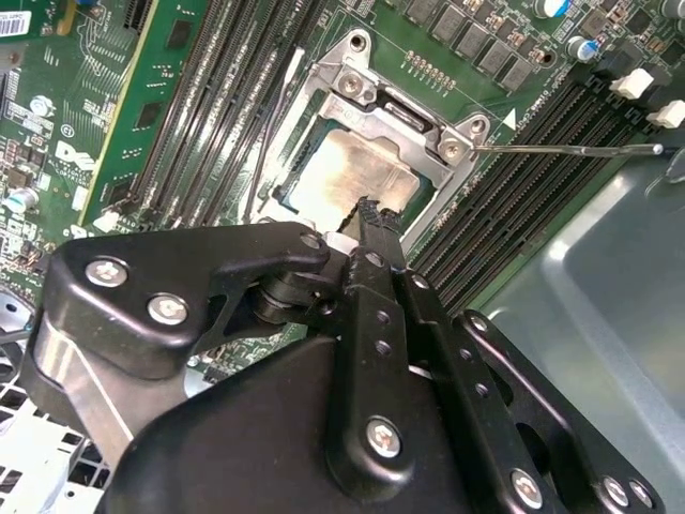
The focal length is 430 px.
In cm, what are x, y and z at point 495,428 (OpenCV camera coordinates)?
(2.7, 3.1, 7.5)

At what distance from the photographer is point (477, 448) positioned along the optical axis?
7.0 cm

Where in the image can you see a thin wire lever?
(567, 150)

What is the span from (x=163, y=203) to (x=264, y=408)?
0.460 ft

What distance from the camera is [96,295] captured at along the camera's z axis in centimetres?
6.4

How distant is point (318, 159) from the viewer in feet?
0.544

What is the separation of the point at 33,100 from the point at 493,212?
190 mm

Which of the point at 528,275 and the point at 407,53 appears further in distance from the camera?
the point at 528,275

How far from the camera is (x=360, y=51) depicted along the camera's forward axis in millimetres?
151

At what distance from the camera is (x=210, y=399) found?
6.3cm

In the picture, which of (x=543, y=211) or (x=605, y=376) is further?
(x=543, y=211)

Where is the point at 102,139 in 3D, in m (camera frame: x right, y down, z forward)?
(-0.096, -0.047, 0.170)

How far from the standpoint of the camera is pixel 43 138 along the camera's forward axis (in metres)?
0.170

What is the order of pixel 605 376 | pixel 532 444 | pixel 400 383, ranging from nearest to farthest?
pixel 400 383, pixel 532 444, pixel 605 376

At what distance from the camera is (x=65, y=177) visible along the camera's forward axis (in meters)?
0.179

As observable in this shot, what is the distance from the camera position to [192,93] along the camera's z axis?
15.8 centimetres

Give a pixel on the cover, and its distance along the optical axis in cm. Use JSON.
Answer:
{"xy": [412, 122], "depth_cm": 16.1}

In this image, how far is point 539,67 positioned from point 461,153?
0.040 m

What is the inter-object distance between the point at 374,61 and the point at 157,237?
0.355 ft
